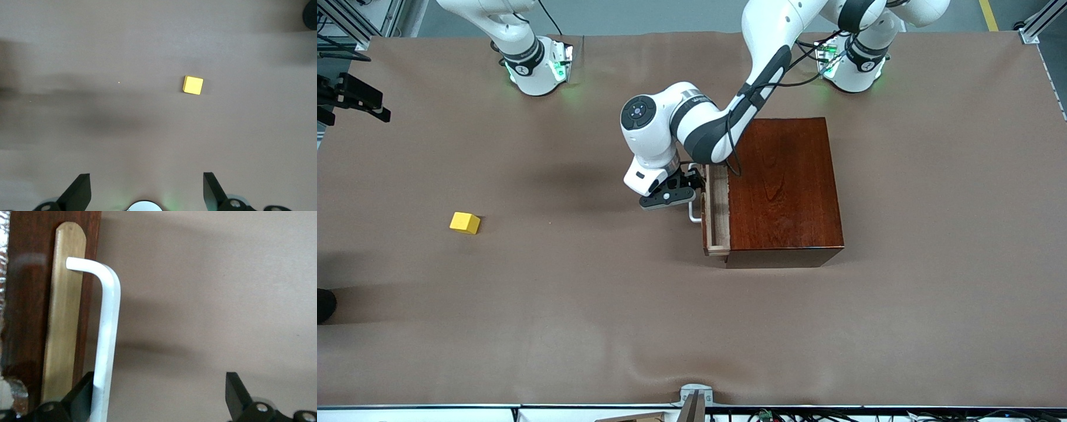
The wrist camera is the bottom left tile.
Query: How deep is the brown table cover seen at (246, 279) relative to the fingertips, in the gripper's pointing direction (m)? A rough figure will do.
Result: 0.10 meters.
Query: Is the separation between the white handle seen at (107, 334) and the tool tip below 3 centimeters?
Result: No.
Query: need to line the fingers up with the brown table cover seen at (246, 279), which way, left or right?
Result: Right.
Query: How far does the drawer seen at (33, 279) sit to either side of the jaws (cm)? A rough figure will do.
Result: Left: 7 centimeters.
